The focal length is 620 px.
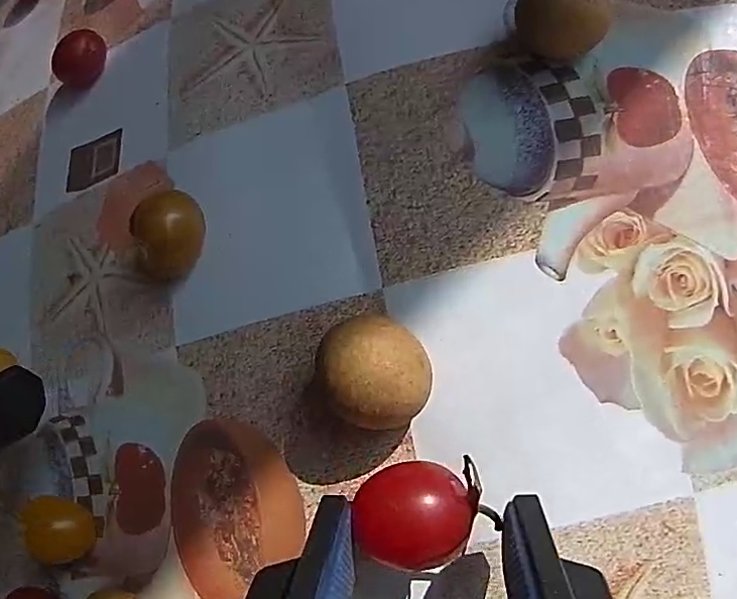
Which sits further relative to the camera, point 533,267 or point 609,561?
point 533,267

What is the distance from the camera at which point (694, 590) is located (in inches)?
4.57

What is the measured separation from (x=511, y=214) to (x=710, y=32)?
86 mm

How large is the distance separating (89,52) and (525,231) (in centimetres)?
17.4

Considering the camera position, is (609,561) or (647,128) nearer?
(609,561)

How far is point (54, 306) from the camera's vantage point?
19.3cm

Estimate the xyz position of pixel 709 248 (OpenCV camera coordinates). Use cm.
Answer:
(8.3, -1.4, 13.6)

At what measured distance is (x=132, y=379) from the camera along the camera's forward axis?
0.175 metres

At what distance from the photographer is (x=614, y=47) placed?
158 mm

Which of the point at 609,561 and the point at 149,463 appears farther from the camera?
the point at 149,463

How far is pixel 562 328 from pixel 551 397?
1.7cm

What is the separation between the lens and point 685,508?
0.122 metres

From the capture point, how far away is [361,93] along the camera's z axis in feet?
0.582

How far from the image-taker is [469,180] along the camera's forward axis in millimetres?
159

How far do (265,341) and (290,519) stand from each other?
0.156ft

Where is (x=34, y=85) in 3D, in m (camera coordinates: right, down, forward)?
(-0.148, -0.097, 0.234)

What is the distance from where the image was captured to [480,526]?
0.445 feet

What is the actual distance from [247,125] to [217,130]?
0.011m

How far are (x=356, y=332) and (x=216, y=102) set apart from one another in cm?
10.6

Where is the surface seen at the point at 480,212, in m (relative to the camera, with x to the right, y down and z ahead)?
(0.028, -0.023, 0.156)

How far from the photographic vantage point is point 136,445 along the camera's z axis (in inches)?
6.66

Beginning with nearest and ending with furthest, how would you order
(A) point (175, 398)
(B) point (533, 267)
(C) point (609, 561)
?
(C) point (609, 561)
(B) point (533, 267)
(A) point (175, 398)

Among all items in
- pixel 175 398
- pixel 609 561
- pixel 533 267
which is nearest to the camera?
pixel 609 561
